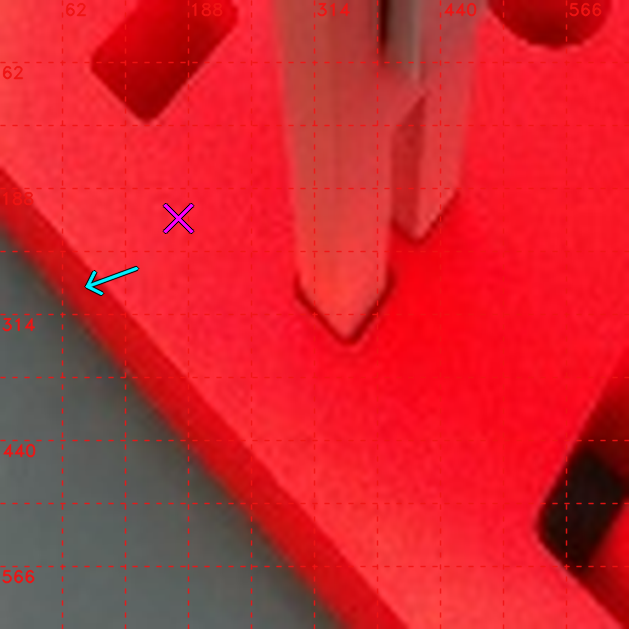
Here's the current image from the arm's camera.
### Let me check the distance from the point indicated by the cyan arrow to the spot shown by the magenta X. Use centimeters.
Looks like 2.8 cm.

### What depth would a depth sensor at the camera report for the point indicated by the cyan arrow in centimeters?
Estimated at 21.7 cm.

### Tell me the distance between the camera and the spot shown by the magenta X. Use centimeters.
It's about 20.6 cm away.

